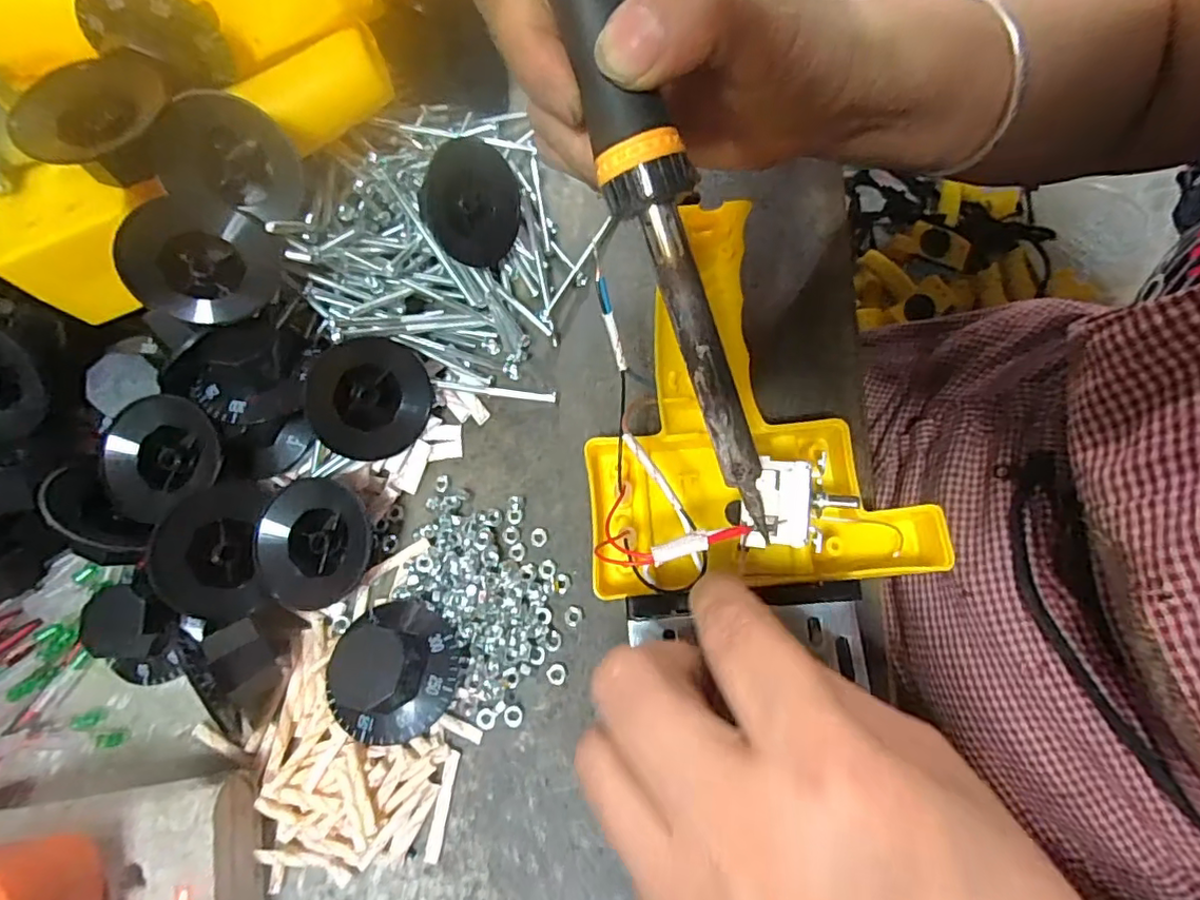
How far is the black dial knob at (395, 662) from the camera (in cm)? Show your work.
Edges: (397, 599), (397, 745)
Actual size ≈ 5.1 cm
Size in pixels = 745 − 599 = 146 px
Focal length ≈ 600 px
Distance = focal length × actual size / size in pixels = 600 × 5.1 / 146 = 21.0 cm
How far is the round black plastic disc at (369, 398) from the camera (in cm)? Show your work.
Edges: (304, 398), (435, 398)
Actual size ≈ 5.3 cm
Size in pixels = 435 − 304 = 131 px
Distance = focal length × actual size / size in pixels = 600 × 5.3 / 131 = 24.3 cm
